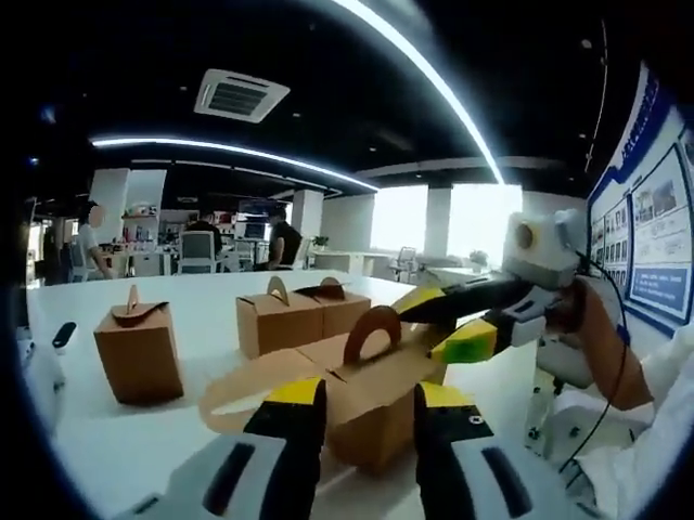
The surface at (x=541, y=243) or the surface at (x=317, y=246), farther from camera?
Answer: the surface at (x=317, y=246)
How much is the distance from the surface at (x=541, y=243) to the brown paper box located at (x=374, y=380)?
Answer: about 0.18 meters
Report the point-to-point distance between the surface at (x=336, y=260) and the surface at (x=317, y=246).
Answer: about 0.50 meters
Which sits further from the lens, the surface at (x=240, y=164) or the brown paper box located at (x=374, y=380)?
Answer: the surface at (x=240, y=164)
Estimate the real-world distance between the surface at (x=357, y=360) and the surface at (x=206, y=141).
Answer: about 3.86 meters
